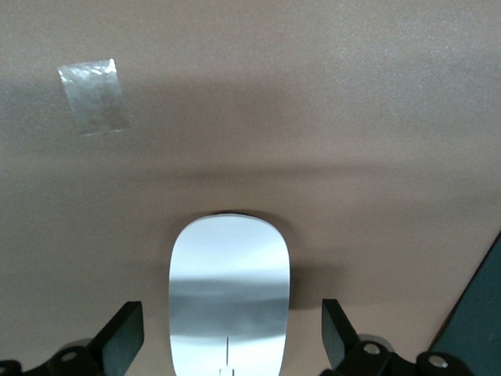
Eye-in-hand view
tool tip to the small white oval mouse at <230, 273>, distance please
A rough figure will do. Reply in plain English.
The gap from the gripper tips to the small white oval mouse at <230, 273> is around 0.03 m.
